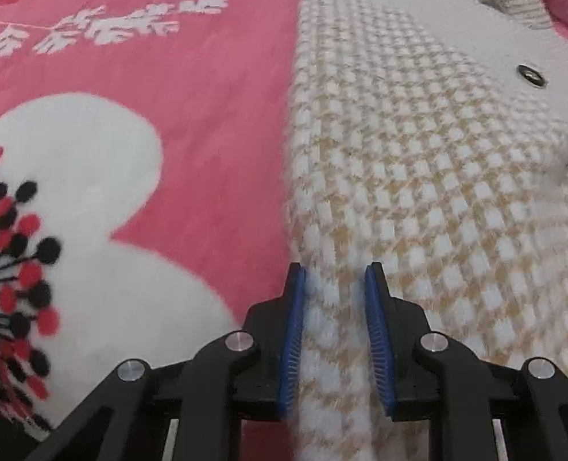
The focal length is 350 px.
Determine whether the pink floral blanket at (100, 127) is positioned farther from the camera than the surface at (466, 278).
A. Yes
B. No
A. Yes
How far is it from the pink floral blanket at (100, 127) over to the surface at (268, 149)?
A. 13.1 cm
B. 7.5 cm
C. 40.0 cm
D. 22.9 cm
B. 7.5 cm
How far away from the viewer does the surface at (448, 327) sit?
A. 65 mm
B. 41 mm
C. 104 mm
C. 104 mm
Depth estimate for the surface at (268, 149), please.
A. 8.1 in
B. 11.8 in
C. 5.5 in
C. 5.5 in
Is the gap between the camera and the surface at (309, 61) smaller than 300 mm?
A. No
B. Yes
B. Yes
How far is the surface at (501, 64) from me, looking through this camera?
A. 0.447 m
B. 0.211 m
B. 0.211 m
